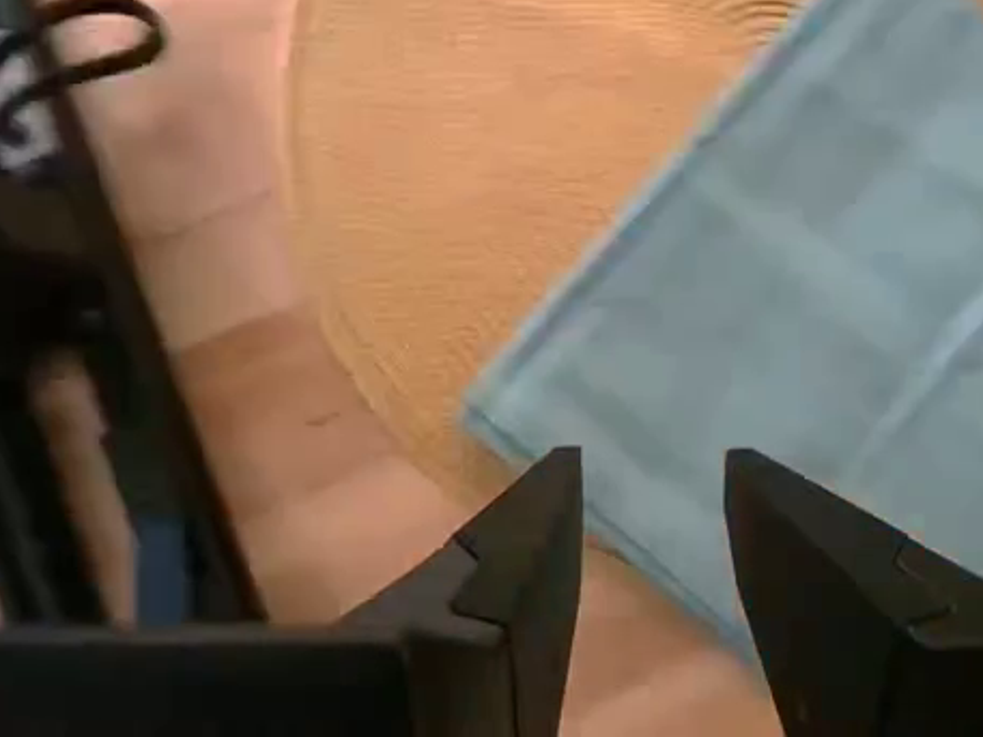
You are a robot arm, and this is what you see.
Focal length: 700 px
Are my fingertips within 10 cm of the cloth seen at (921, 293)?
Answer:
No
